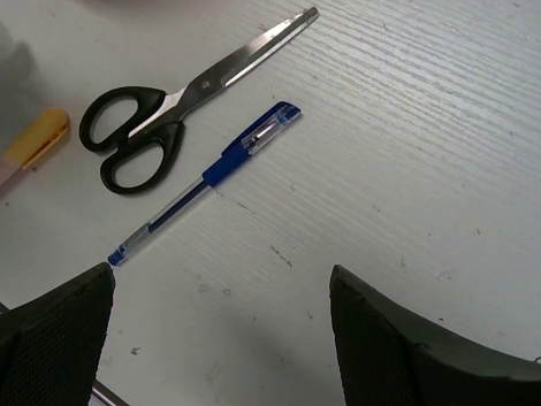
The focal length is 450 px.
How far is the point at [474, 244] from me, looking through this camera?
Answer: 23.1 centimetres.
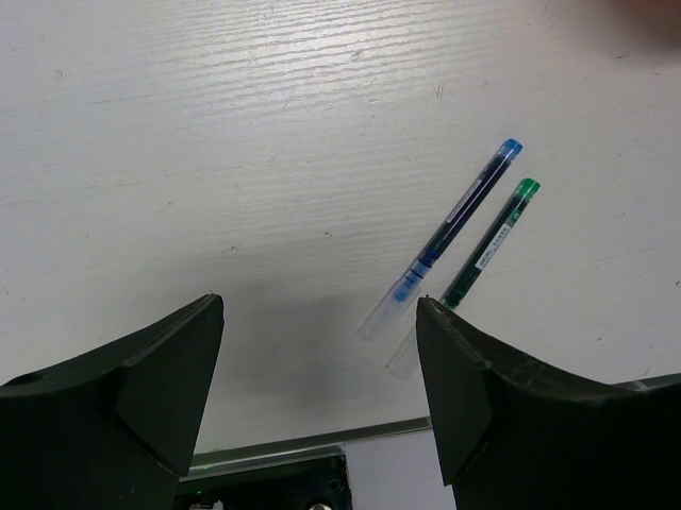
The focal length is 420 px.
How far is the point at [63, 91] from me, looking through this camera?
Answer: 21.3 centimetres.
